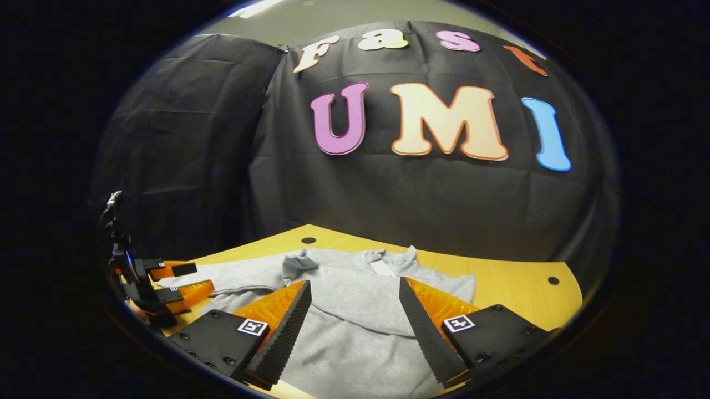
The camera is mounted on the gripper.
Query: What depth does the camera see pixel (315,117) at? In inches, please.
Result: 25.3 inches
Query: Compute the depth of pixel (358,138) in camera coordinates. In inches, please.
Result: 22.5 inches
Query: I want to know how far pixel (424,149) is from the camera. In inches, please.
Result: 19.1 inches
Query: How far is pixel (482,145) from where the picture was taken? In inches, please.
Result: 15.4 inches
Query: Let me know the depth of pixel (406,325). In inches, please.
Result: 8.4 inches
Query: From where this photo was taken, how far away is pixel (386,111)? In inches, please.
Result: 20.2 inches
Query: Report the depth value at pixel (250,139). In inches, please.
Result: 32.0 inches
